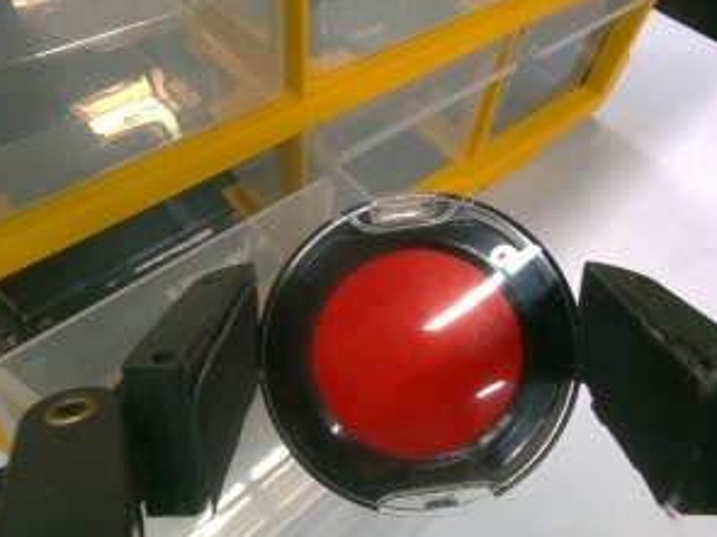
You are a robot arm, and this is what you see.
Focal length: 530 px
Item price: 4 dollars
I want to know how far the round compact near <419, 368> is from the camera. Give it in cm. 8.8 cm
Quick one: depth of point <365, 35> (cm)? 18.3 cm
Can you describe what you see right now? A round black case with a clear lid and a red center is between two black gripper fingers, near a yellow-framed unit with clear drawers.
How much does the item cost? 4 dollars
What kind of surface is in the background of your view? There is a plain, pale whitish surface.
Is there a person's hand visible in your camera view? No, there isn't.
